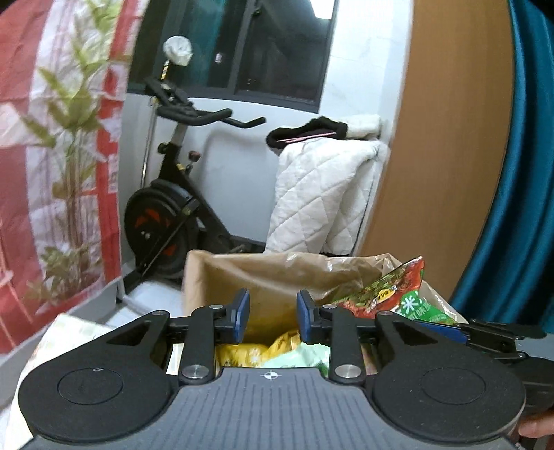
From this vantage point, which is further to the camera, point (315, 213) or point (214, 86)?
point (214, 86)

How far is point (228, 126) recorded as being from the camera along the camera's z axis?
1.28m

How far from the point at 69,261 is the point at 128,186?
75.2 cm

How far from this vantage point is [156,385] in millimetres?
51

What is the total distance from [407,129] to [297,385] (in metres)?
0.62

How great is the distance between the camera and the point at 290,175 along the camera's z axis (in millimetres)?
830

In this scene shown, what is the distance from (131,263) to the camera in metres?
1.36

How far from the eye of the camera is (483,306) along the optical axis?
554 mm

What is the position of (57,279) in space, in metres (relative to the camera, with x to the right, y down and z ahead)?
(-0.754, 0.163, 0.659)

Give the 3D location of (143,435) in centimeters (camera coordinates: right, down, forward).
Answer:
(-2.7, 4.1, 3.5)

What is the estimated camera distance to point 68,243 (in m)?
0.69

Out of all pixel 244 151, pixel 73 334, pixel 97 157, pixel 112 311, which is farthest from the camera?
pixel 244 151

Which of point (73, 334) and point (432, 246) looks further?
point (432, 246)

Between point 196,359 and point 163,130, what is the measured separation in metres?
1.63

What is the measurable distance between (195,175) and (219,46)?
0.84 m

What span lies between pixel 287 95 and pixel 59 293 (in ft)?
4.54

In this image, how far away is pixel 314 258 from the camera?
35.4 centimetres

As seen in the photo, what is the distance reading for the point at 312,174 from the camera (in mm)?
771

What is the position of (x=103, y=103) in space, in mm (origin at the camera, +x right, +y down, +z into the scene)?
(-581, -441, 662)

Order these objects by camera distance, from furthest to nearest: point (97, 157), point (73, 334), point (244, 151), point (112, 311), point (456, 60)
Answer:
point (244, 151) → point (112, 311) → point (97, 157) → point (456, 60) → point (73, 334)

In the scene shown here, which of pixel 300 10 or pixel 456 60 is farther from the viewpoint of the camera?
pixel 300 10

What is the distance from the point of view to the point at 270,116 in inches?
46.42

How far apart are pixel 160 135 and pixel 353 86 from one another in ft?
3.72
